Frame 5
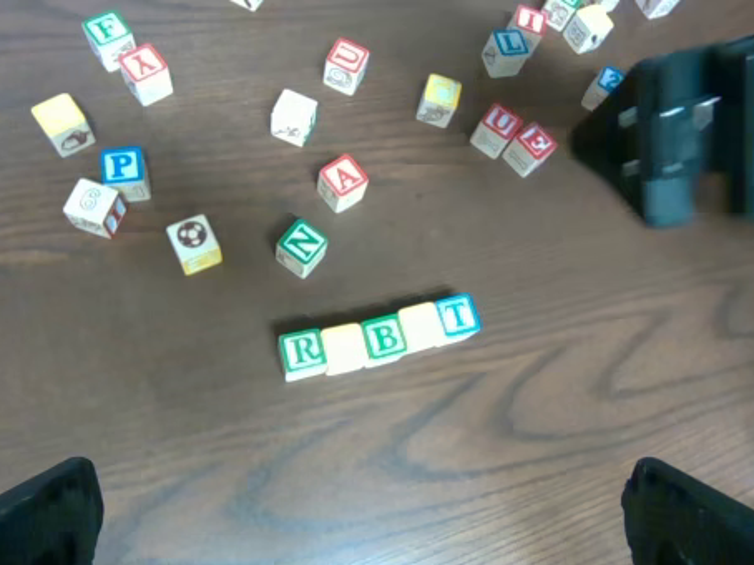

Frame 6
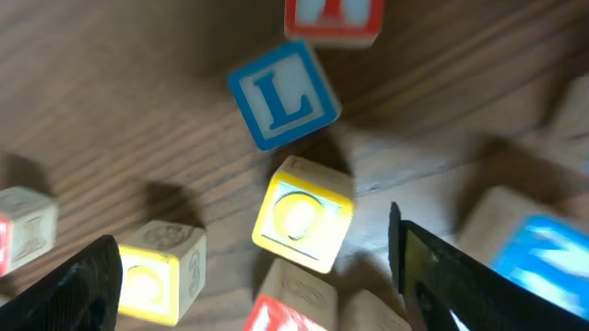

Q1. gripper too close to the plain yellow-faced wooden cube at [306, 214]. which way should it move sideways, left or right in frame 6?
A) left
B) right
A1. A

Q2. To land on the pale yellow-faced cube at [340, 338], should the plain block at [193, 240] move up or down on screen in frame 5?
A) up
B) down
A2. B

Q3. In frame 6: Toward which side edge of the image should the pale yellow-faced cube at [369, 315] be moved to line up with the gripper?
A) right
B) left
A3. B

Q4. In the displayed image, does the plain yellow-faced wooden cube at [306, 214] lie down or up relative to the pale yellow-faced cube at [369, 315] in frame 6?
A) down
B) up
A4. B

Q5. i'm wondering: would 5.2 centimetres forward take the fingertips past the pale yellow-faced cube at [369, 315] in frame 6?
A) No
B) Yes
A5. B

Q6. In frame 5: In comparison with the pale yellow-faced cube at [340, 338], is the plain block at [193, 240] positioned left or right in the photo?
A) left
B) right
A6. A

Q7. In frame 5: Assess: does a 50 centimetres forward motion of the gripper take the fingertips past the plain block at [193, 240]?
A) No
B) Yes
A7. B

